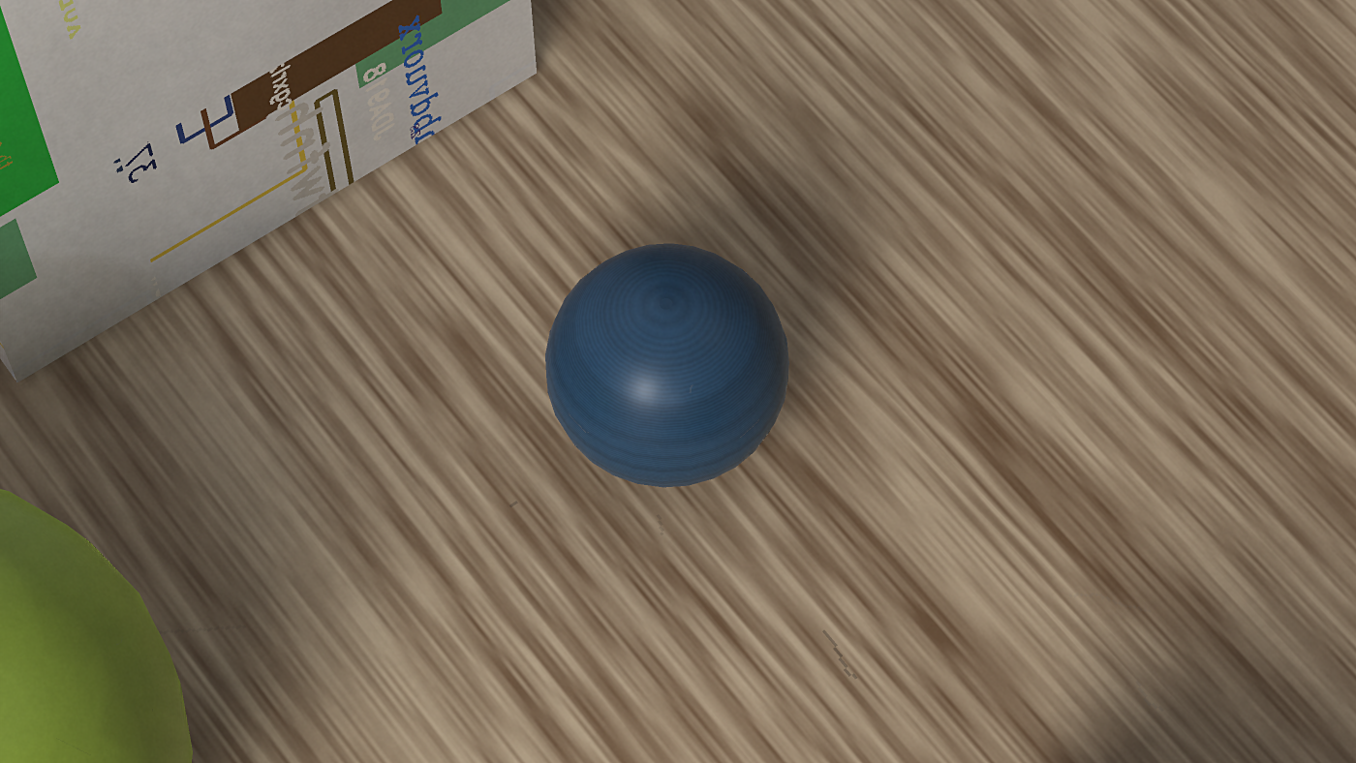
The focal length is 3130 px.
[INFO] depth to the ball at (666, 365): 414 mm
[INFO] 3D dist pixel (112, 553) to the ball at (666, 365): 85 mm
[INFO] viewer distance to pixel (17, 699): 358 mm
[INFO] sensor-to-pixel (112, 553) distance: 436 mm
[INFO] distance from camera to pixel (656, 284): 418 mm
